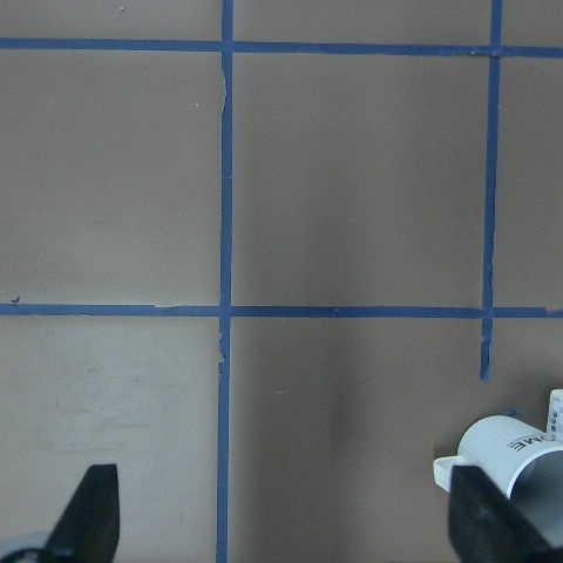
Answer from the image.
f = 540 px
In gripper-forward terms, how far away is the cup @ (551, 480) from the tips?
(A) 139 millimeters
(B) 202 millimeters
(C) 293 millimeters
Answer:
(C)
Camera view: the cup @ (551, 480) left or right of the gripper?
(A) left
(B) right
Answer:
(B)
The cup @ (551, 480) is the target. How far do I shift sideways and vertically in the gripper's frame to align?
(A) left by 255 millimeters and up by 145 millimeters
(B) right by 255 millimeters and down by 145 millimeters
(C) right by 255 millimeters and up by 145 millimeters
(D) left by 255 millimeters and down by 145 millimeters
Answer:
(B)
